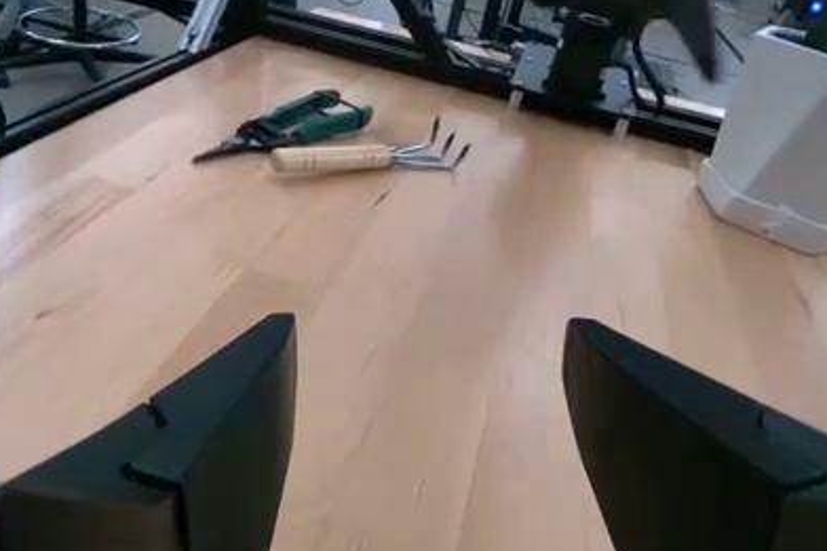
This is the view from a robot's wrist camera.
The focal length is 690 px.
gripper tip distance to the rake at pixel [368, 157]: 40 centimetres
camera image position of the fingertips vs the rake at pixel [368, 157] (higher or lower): lower
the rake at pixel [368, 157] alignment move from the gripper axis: left by 1 centimetre / down by 7 centimetres
